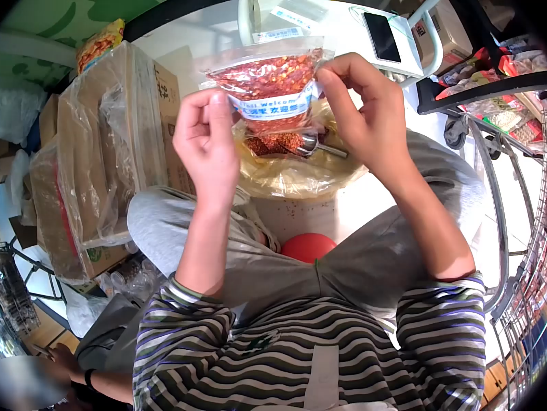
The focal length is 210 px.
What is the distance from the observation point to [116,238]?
426mm

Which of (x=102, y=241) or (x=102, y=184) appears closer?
(x=102, y=241)

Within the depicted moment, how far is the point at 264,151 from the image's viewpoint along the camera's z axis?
682mm

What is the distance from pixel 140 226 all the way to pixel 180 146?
0.579 ft

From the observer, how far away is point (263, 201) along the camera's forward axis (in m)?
0.726

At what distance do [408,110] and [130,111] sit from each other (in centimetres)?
91.4

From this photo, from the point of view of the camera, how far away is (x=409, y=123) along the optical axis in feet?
2.118

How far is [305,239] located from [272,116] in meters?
0.622

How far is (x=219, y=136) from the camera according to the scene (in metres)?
0.184

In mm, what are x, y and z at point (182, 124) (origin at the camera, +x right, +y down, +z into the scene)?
(-88, -80, 181)

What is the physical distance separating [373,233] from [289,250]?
0.466 m

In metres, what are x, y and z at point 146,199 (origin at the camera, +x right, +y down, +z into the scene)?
(-0.202, -0.011, 0.292)

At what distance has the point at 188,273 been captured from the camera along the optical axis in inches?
10.66

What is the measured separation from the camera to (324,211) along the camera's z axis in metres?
0.717

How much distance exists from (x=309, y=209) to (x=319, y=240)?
0.119 meters

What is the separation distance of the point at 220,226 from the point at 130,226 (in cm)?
17.8

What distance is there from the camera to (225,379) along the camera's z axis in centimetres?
18.2

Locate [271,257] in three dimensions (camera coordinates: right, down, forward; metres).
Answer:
(-0.004, 0.102, 0.408)

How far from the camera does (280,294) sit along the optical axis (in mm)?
410
